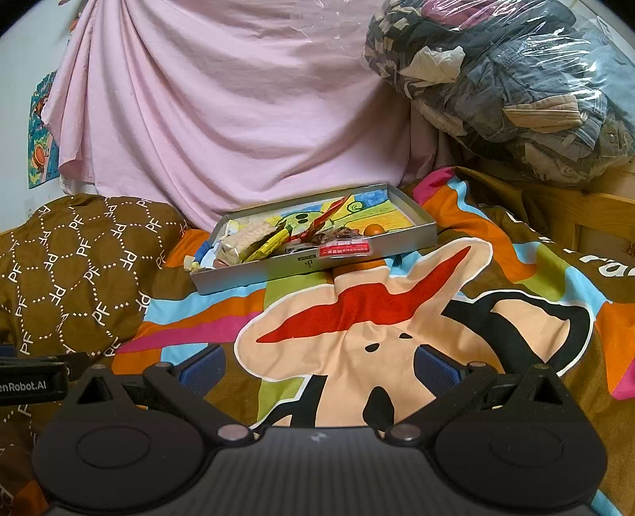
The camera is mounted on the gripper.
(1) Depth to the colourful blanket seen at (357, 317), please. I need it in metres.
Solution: roughly 0.310 metres
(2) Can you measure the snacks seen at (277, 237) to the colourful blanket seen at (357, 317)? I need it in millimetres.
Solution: roughly 143 millimetres
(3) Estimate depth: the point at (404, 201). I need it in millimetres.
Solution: roughly 497 millimetres
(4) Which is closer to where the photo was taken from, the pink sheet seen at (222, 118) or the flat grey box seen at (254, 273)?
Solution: the flat grey box
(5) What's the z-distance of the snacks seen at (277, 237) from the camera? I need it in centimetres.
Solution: roughly 36.7 centimetres
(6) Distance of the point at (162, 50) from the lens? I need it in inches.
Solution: roughly 18.1 inches
